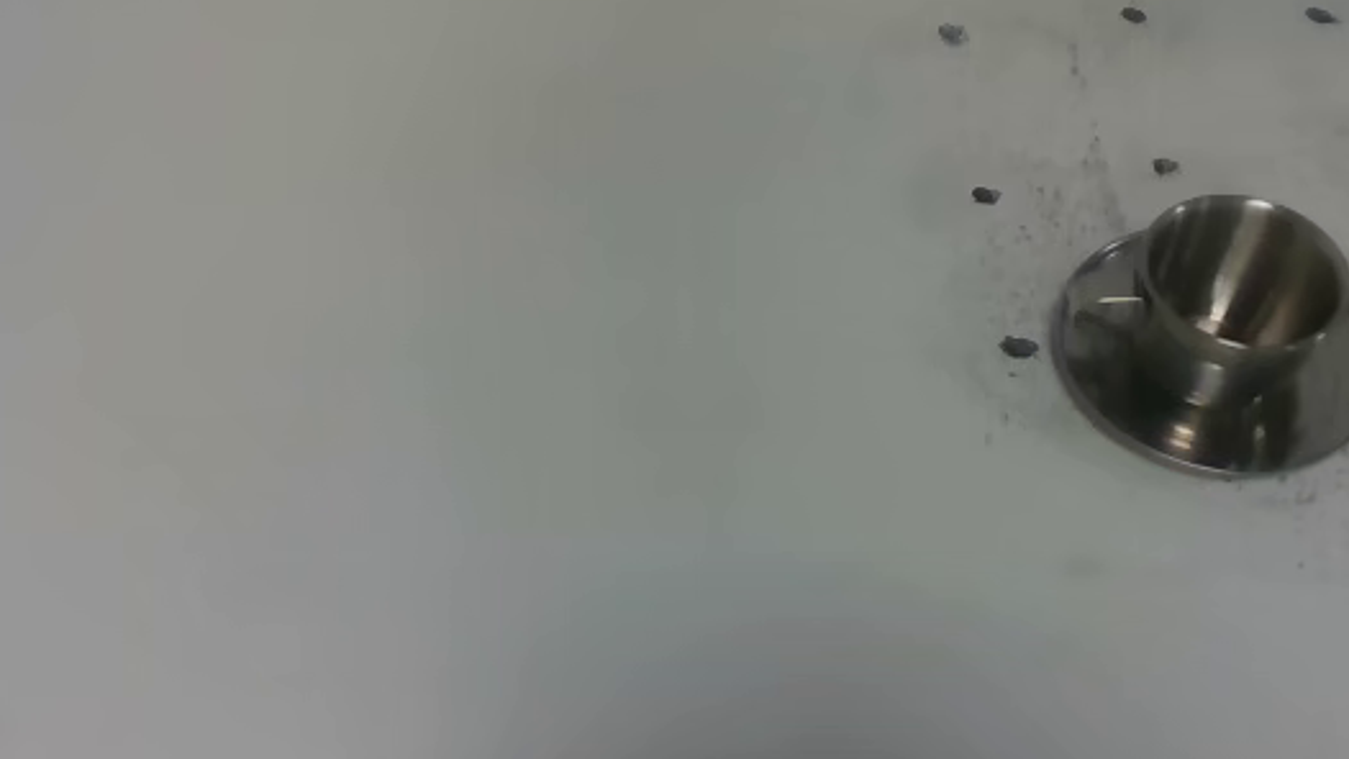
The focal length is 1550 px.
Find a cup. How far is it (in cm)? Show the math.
Location: (1245, 285)
Opposite edges: (1242, 198), (1242, 401)
Size in pixels = 401 - 198 = 203 px
True size ≈ 6.0 cm
Depth = focal length * true size / size in pixels = 1550 * 6.0 / 203 = 45.8 cm
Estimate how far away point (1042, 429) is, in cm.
44.3
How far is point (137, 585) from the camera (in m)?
0.394
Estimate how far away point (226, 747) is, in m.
0.369
